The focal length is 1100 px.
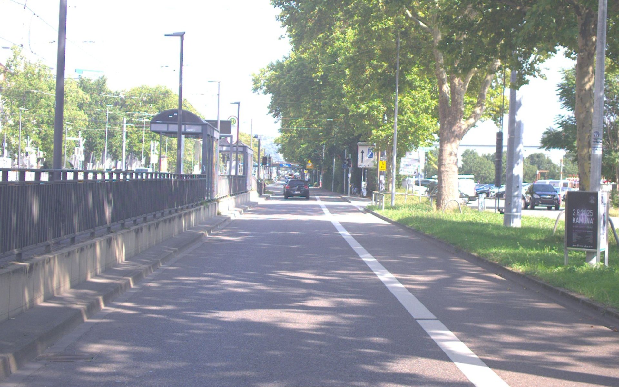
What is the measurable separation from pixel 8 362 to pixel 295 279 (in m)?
8.17

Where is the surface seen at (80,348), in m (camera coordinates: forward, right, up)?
(9.78, -2.01, -1.40)

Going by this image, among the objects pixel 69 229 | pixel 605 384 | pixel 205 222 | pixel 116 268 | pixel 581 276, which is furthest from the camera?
pixel 205 222

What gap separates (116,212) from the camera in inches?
660

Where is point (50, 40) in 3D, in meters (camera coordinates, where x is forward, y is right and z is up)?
(34.00, -7.91, 4.56)

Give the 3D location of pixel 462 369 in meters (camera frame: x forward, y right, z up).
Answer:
(8.89, 1.24, -1.44)

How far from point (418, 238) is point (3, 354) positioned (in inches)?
745

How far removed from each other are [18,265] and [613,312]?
6209mm

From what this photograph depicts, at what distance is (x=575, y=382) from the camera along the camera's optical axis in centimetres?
836

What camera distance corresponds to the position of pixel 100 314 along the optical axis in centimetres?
1205

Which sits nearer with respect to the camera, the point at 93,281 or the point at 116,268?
the point at 93,281

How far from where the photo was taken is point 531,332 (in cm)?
1099

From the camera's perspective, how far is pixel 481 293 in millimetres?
14600

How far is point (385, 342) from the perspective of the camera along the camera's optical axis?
33.6 feet

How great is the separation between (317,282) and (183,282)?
193 cm

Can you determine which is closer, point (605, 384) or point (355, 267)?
point (605, 384)

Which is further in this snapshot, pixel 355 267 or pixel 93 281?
pixel 355 267

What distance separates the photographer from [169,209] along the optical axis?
23207 millimetres

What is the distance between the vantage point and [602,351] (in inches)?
388

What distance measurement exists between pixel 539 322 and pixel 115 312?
4.65 m

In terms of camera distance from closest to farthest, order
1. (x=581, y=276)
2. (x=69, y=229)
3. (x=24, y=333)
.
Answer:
1. (x=24, y=333)
2. (x=69, y=229)
3. (x=581, y=276)

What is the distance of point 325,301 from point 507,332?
299cm

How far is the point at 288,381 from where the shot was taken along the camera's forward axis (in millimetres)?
8278
